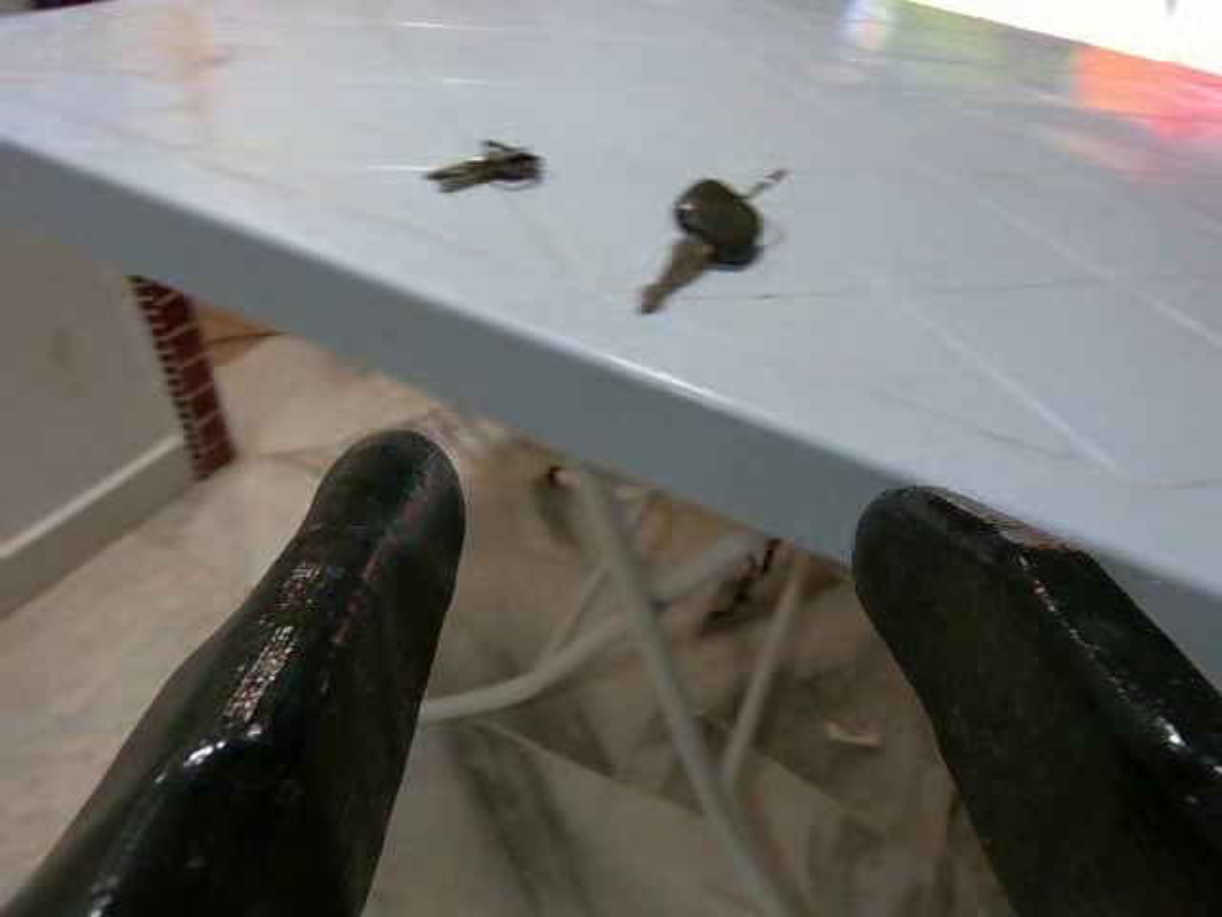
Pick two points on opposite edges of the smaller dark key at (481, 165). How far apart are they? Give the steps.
Physical size ≈ 4.5 cm
Edge pixels: (433, 169), (540, 161)
Apparent size = √((540 - 433)² + (169 - 161)²) = 107 px
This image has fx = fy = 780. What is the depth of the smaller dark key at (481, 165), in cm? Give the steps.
Distance = focal length · physical size / apparent size = 780 · 4.5 / 107 = 32.8 cm
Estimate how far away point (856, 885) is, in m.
0.849
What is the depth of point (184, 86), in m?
0.366
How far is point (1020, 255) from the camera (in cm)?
32.4
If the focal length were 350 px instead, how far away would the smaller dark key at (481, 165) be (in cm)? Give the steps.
Distance = focal length · physical size / apparent size = 350 · 4.5 / 107 = 14.7 cm
